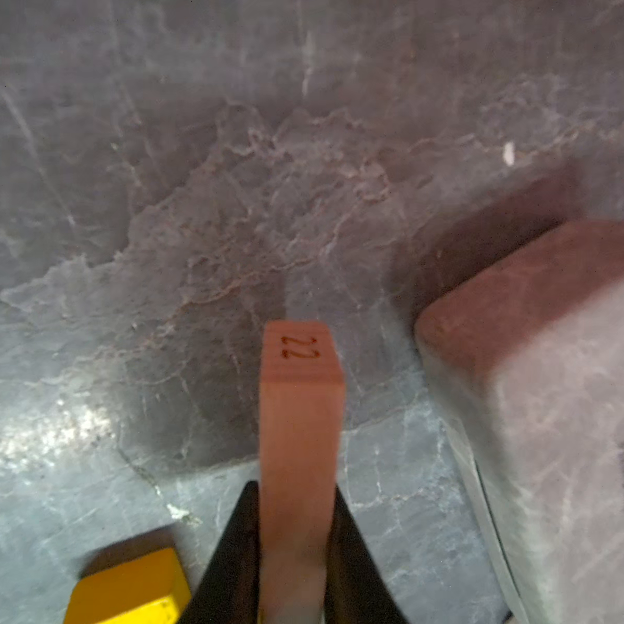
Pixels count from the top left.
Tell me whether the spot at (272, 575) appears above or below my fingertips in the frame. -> Below.
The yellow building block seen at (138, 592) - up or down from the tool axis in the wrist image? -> Down.
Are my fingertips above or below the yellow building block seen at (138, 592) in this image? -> Above.
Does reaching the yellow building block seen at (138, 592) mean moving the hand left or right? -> Left.
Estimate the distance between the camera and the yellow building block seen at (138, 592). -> Roughly 9.9 centimetres.
